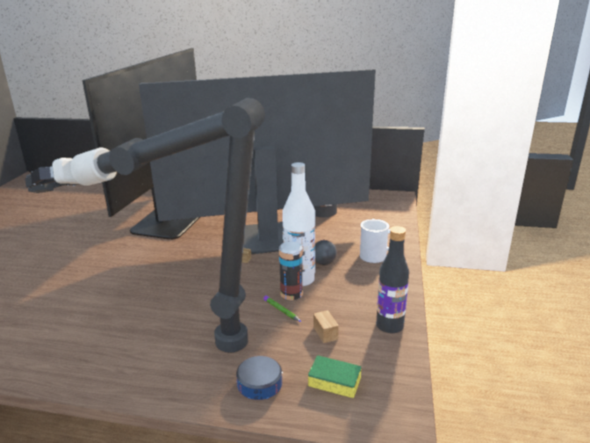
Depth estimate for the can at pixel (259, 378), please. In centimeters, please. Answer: 90.8 cm or so.
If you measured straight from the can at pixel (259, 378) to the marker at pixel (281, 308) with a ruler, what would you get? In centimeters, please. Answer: 24.9 cm
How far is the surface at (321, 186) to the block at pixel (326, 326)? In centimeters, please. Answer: ~49.7 cm
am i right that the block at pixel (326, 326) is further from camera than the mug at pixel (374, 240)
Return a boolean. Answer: false
